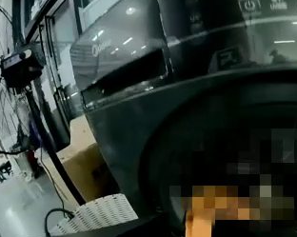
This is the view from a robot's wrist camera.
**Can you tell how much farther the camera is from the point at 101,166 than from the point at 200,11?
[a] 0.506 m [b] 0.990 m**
b

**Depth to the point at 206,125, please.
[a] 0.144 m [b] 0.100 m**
a

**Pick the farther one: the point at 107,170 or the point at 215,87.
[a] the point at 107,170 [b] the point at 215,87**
a

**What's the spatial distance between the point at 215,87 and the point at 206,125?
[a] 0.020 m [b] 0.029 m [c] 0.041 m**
c

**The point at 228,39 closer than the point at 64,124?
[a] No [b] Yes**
b

